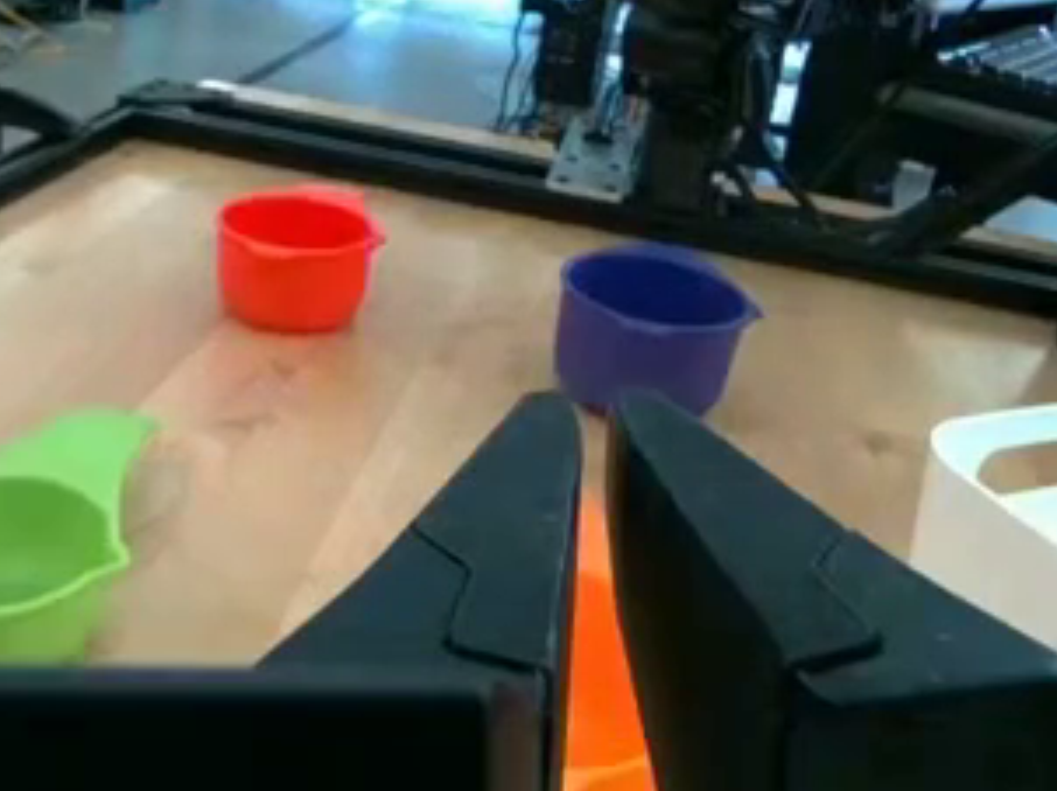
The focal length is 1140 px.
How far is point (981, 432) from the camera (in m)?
0.36
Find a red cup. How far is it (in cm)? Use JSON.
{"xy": [271, 281], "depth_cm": 51.0}
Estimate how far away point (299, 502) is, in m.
0.40
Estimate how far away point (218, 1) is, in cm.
465.8
